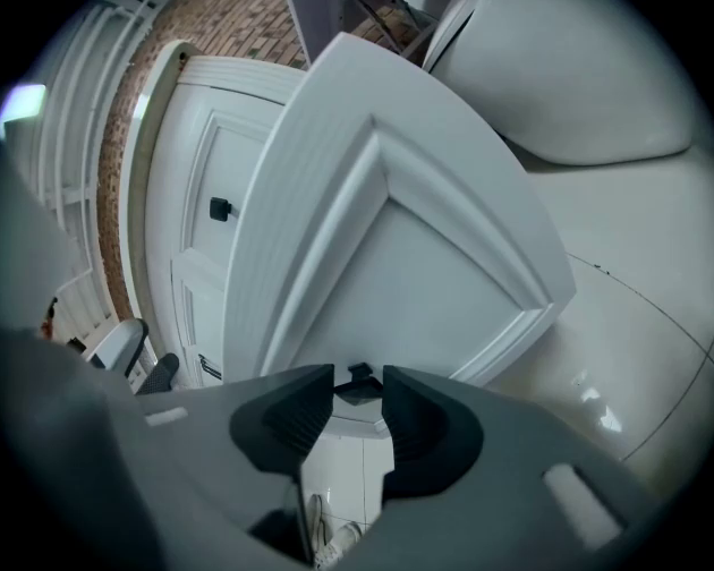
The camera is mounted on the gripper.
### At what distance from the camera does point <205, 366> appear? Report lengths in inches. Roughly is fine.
14 in.

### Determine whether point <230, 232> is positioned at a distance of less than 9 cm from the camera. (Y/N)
N.

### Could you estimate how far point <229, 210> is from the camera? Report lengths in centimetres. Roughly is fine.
19 cm.

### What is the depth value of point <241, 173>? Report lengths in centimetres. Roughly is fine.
17 cm.

